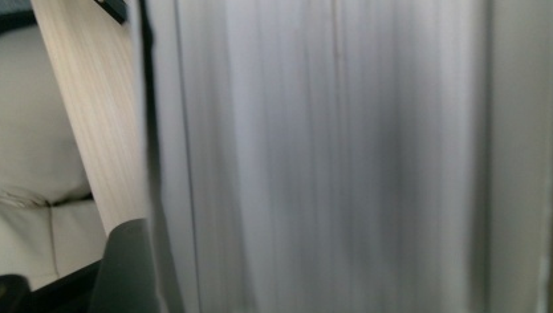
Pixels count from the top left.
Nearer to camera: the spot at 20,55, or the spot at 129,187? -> I'd say the spot at 129,187.
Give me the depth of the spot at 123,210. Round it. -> 24 centimeters or so.
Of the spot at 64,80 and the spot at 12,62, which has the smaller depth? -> That would be the spot at 64,80.
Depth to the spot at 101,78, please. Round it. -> Depth: 23 centimeters.
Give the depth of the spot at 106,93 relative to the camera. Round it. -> The spot at 106,93 sits about 23 centimeters away.
